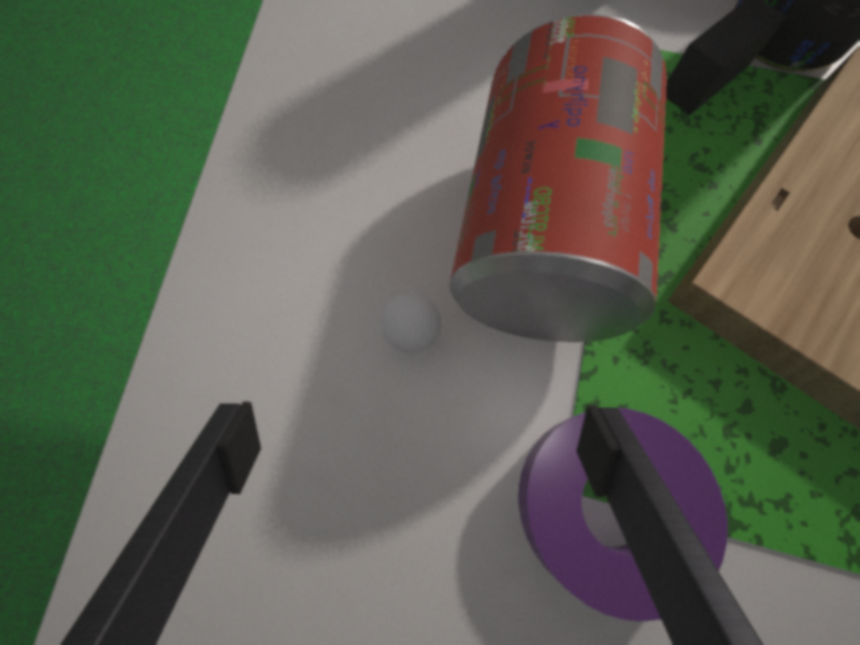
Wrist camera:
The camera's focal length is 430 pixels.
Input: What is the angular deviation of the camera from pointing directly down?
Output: 19 degrees.
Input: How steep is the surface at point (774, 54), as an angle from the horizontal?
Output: 89 degrees.
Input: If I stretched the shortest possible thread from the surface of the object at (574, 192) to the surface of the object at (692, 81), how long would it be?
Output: 2.0 in.
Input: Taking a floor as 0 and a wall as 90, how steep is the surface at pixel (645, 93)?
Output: 32 degrees.
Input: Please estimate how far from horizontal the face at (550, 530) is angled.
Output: 0 degrees.
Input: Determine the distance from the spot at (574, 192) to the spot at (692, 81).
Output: 5.9 in.
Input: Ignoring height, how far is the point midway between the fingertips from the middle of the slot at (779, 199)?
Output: 7.5 in.
